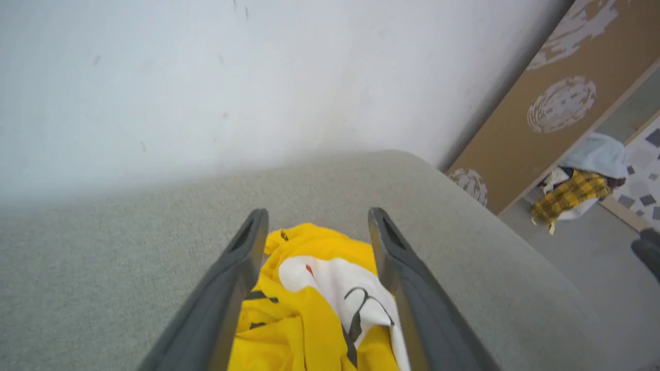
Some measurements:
deeper of the surface at <611, 232> and the surface at <537, 341>:
The surface at <611, 232>
estimated depth of the surface at <55, 219>:
25 cm
depth reading for the surface at <572, 167>:
109 cm
the surface at <112, 54> range from camera:
29 cm
range the surface at <540, 273> to the surface at <145, 308>:
55 cm
closer to viewer the surface at <145, 308> vs the surface at <540, 273>:
The surface at <145, 308>
